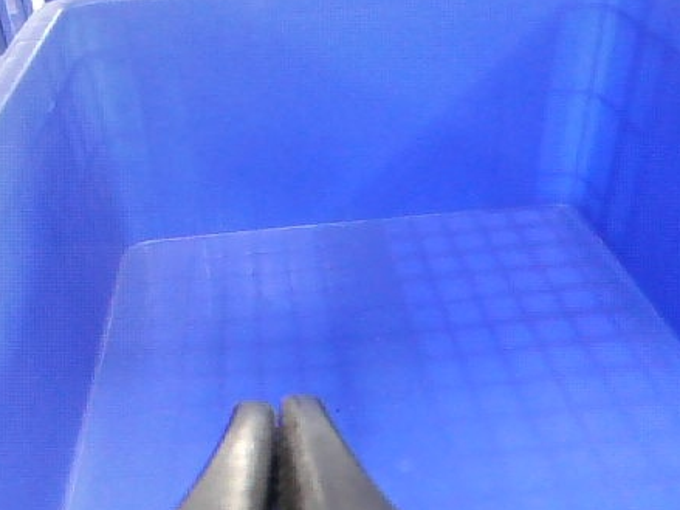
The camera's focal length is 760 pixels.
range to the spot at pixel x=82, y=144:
16 inches
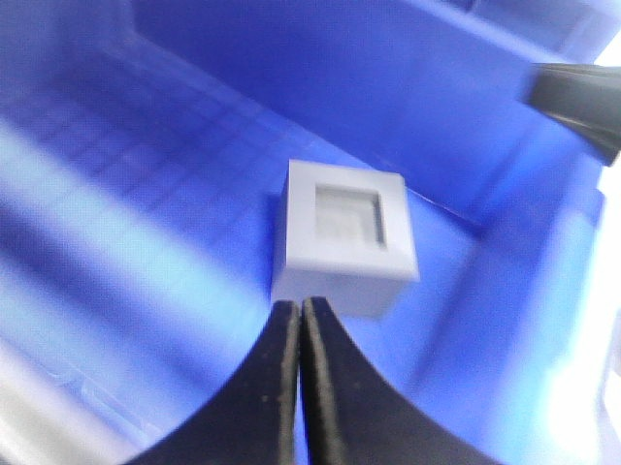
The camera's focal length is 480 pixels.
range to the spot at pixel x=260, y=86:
20 inches
